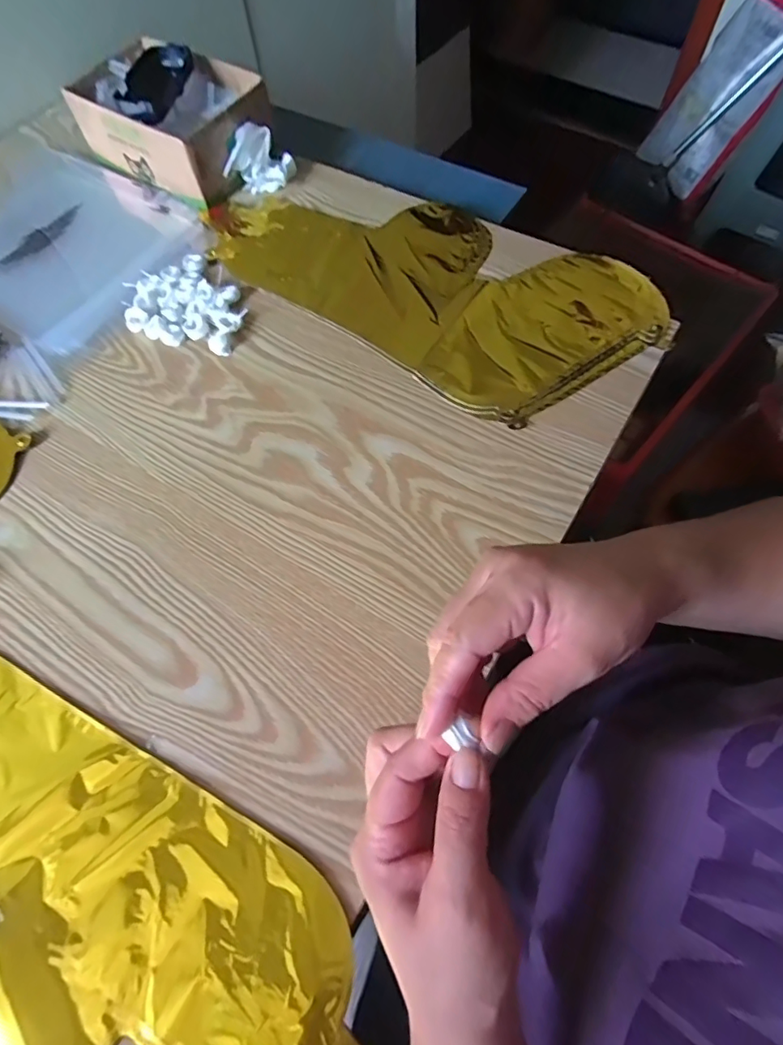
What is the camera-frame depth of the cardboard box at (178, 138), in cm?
56.5
